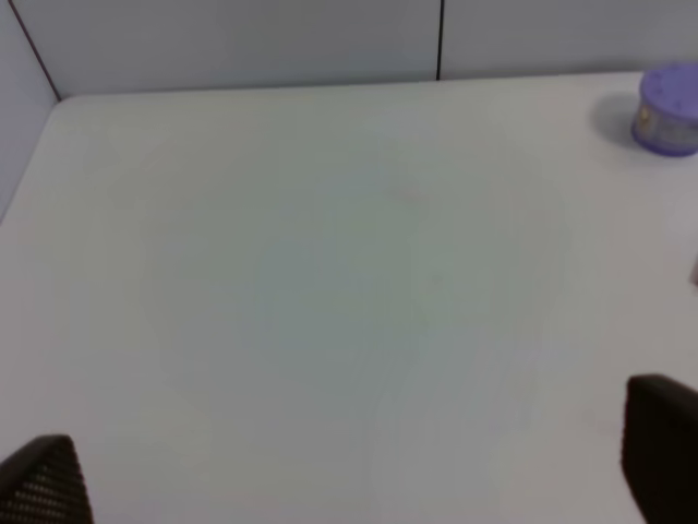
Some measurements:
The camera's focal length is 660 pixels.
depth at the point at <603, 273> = 52.0 cm
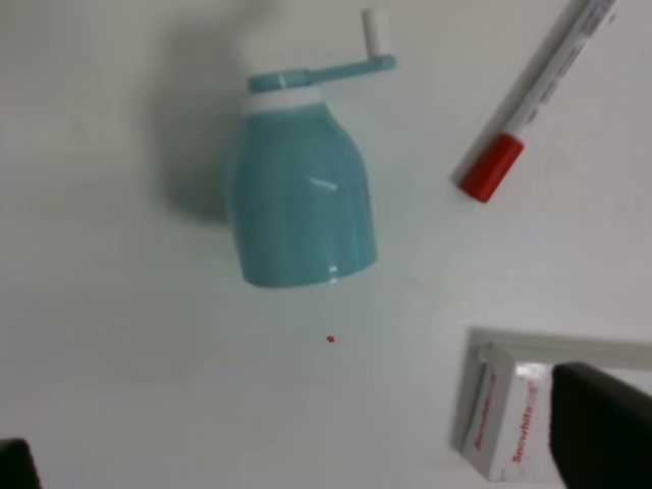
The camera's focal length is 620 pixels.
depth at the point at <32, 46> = 28.0 cm
